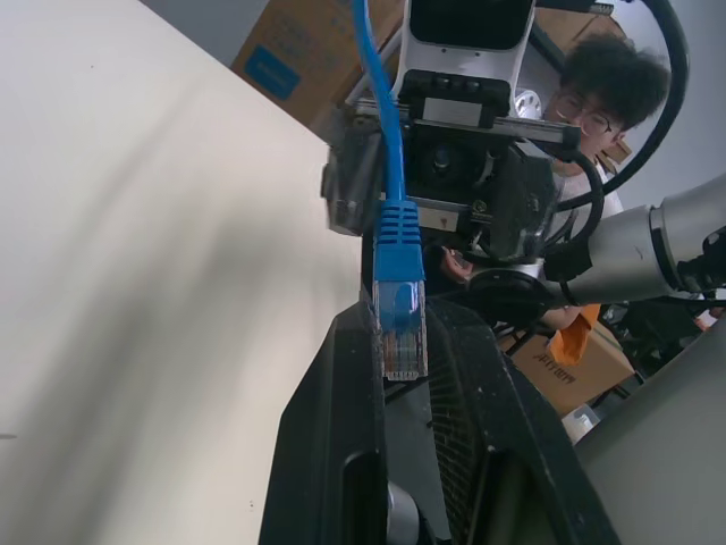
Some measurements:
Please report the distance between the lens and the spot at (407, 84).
about 15.8 cm

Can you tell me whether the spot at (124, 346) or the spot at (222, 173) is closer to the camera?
the spot at (124, 346)

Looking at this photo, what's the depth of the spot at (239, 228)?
about 36.0 cm

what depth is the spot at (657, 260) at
about 28.8 cm

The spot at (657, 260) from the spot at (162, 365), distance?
about 30.6 cm

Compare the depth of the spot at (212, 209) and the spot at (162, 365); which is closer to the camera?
the spot at (162, 365)

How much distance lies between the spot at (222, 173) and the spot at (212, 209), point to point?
about 6.3 cm

